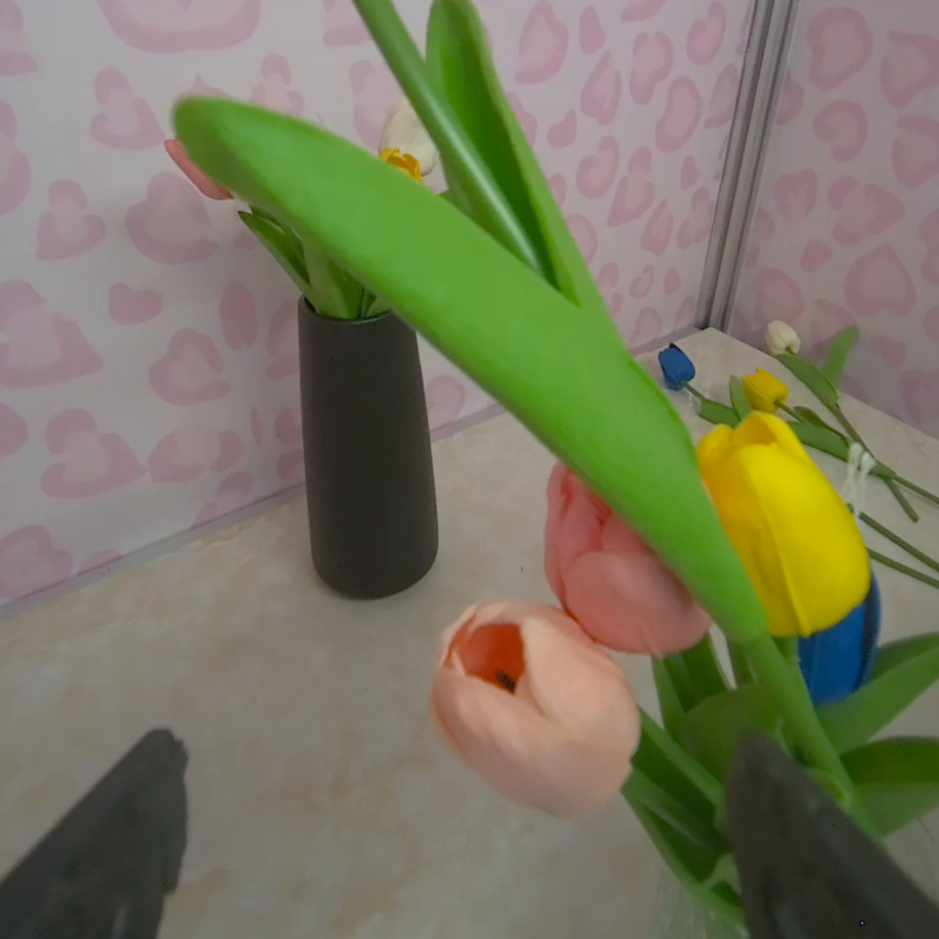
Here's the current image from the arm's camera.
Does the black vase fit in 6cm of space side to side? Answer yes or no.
no
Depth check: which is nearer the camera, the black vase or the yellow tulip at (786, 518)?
the yellow tulip
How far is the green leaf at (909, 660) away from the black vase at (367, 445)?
about 31.6cm
